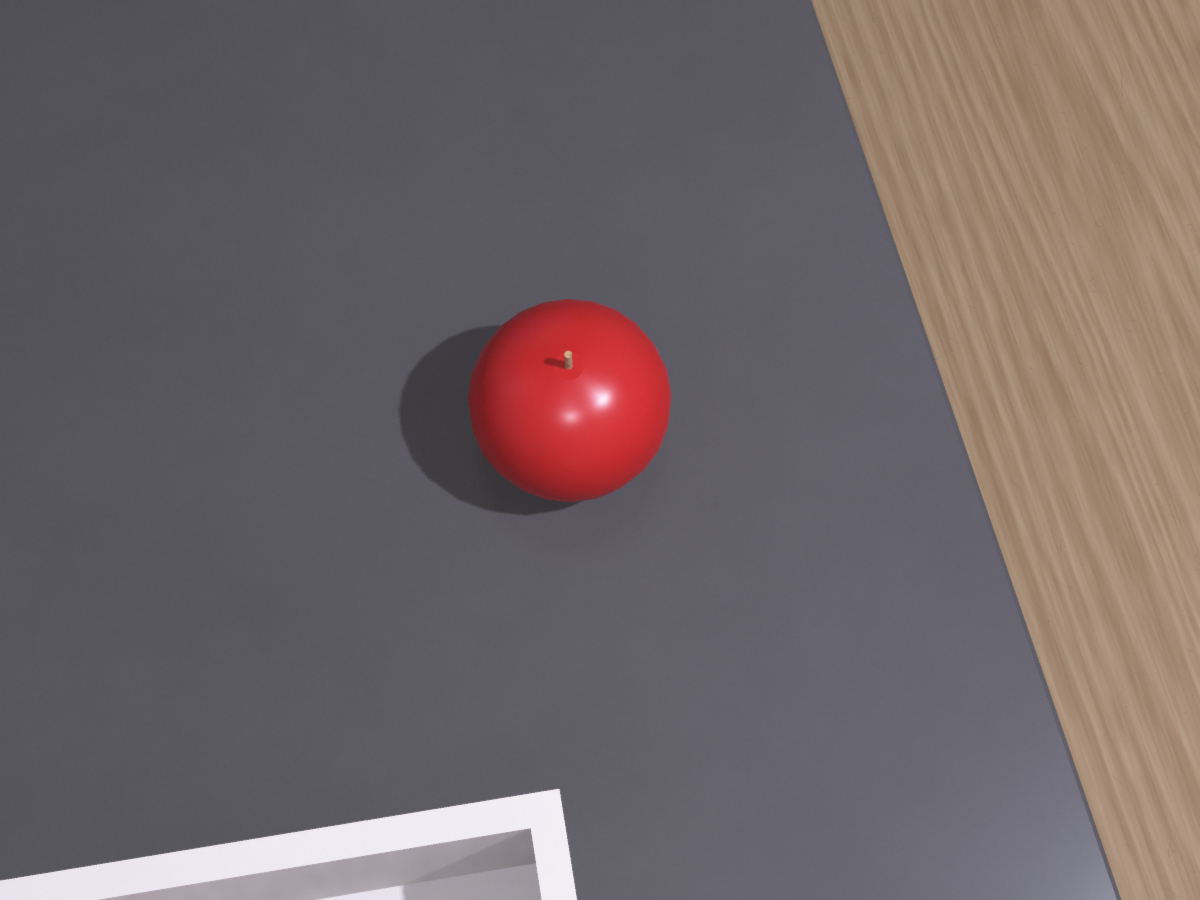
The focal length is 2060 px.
Prompt: closest to cam between the spot at (567, 520) and the spot at (535, 850)?
Response: the spot at (535, 850)

Prompt: Camera-to-spot at (461, 878) range?
Response: 67.8 cm

Prompt: Say how far the spot at (469, 831) is from the spot at (567, 520).
Response: 14.5 cm

Prompt: depth of the spot at (522, 465)
Response: 68.1 cm

